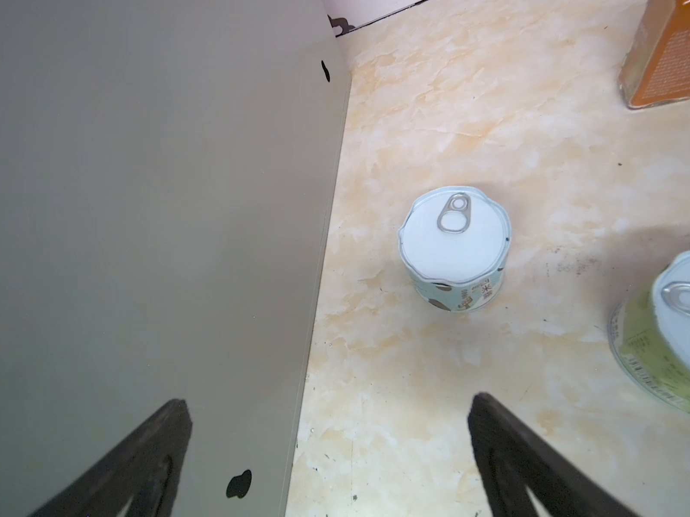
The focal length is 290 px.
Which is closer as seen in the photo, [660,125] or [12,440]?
[12,440]

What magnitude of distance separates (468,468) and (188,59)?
0.998ft

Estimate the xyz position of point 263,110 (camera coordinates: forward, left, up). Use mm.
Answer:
(227, 67, 113)

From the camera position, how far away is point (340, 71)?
383 millimetres

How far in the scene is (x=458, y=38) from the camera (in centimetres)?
37.2

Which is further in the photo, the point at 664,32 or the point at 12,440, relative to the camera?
the point at 664,32

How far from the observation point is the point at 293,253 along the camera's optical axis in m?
0.261

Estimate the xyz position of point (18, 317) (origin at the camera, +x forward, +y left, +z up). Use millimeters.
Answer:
(95, 113, -19)

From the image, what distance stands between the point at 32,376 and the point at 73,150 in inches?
3.20

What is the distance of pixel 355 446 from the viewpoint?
23.7 centimetres

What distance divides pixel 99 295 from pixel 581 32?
0.462 m

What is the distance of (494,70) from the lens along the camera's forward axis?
1.082 feet

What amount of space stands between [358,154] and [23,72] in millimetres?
301

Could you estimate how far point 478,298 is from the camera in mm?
227

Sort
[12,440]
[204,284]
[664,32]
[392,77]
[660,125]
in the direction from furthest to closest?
1. [392,77]
2. [660,125]
3. [664,32]
4. [204,284]
5. [12,440]

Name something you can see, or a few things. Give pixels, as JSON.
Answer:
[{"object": "amber jar", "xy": [683, 44]}]

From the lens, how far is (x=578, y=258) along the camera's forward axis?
0.231 m

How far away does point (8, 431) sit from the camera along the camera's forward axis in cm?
9.2
